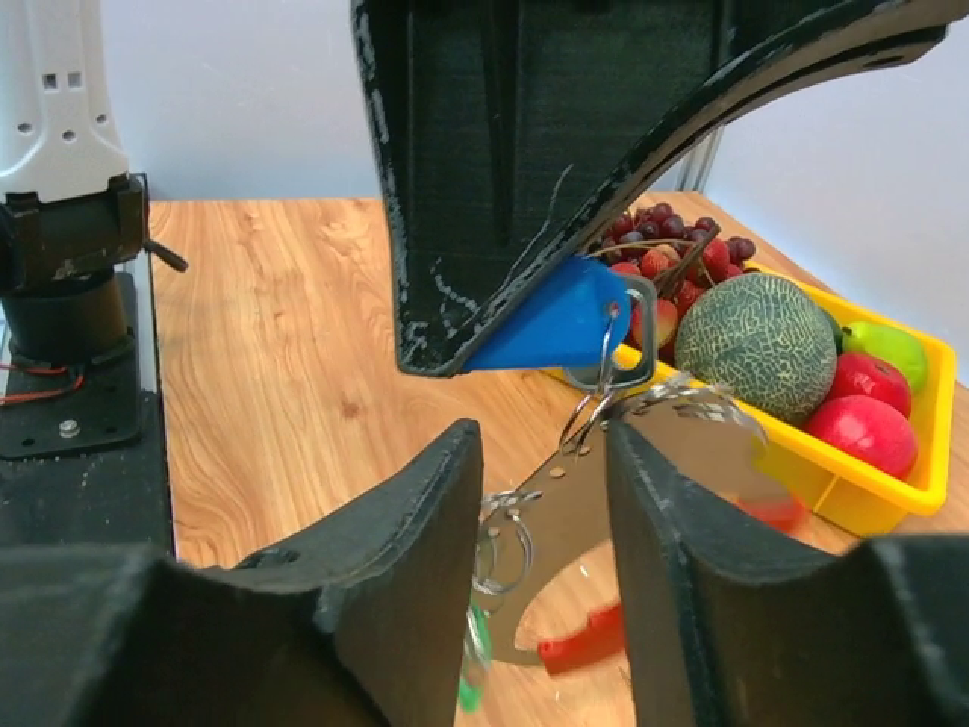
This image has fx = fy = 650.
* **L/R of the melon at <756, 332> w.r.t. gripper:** Right.
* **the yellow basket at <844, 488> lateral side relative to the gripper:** Right.
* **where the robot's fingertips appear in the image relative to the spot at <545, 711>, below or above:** Above.
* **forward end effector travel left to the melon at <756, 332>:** 221 millimetres.
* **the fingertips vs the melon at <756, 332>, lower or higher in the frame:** Lower.
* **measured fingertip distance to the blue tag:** 30 millimetres.
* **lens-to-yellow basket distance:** 436 millimetres.
